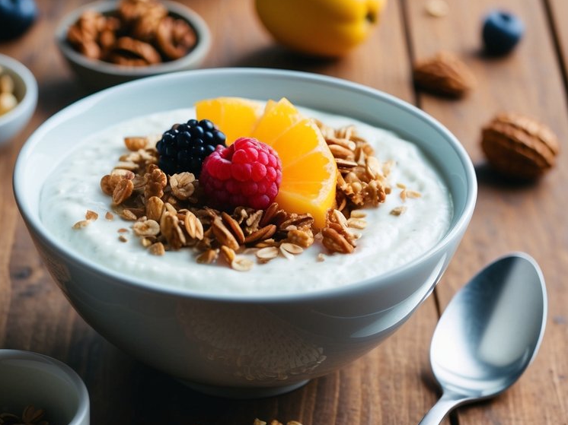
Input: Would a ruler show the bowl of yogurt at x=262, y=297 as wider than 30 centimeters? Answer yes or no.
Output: no
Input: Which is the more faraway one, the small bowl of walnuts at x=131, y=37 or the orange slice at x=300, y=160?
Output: the small bowl of walnuts
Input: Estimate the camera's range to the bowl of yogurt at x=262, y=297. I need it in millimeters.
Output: 451 millimeters
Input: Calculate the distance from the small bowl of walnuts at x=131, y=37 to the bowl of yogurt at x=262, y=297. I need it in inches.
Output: 9.3 inches
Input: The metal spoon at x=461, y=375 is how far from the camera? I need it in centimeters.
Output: 51.8 centimeters
